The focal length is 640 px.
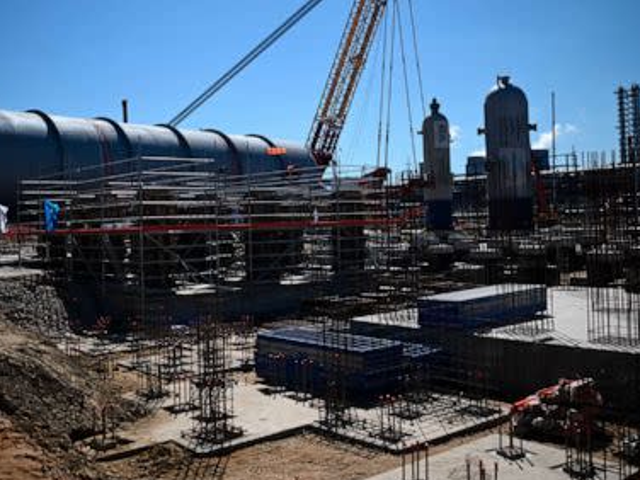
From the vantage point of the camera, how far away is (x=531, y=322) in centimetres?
1752

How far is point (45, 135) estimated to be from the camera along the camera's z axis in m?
34.0

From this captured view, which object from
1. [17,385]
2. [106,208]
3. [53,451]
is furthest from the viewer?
[106,208]

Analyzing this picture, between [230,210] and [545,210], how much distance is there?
2707 centimetres

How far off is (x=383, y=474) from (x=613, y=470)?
145 inches

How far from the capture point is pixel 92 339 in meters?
21.7

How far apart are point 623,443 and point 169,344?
39.4ft

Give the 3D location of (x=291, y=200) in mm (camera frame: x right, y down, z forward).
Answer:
(-1310, -1858, 29556)

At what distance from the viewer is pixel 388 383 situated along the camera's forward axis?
15254 mm

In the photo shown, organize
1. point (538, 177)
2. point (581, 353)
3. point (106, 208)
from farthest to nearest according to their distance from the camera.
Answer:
point (538, 177), point (106, 208), point (581, 353)

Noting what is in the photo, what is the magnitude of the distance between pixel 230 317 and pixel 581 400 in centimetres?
1541

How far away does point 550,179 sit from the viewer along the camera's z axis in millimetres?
56349

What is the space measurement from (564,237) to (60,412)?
102ft

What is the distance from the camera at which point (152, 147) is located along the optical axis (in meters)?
39.3

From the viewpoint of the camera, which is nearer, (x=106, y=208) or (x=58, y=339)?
(x=58, y=339)

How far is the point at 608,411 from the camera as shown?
13.8 metres

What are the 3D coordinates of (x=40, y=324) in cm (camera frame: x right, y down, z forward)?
(-973, 292, 2202)

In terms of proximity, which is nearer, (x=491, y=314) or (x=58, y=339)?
(x=491, y=314)

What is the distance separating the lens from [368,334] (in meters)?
18.2

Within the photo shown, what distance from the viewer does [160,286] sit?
81.3 ft

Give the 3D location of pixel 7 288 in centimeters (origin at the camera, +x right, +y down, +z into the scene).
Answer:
(-1139, 177, 2297)

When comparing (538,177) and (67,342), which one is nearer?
(67,342)

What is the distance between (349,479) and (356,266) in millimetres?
21534
